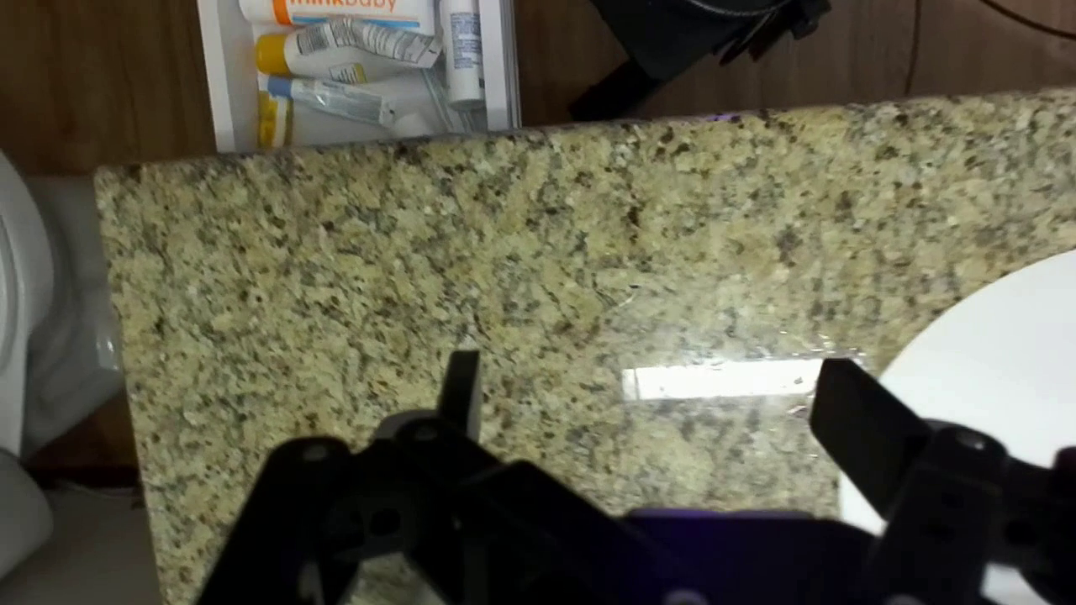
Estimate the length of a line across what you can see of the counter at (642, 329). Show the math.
True size ≈ 62.2 cm
Opposite edges: (126, 388), (973, 292)
Apparent size = sqrt((973 - 126)^2 + (388 - 292)^2) = 852 px
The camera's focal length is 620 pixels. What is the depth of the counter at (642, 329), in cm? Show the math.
Distance from the camera = focal length * true size / apparent size = 620 * 62.2 / 852 = 45.3 cm
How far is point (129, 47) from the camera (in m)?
1.345
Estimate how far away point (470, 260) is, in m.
0.443
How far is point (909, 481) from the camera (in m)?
0.096
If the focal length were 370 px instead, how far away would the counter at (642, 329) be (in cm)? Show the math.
Distance from the camera = focal length * true size / apparent size = 370 * 62.2 / 852 = 27.0 cm
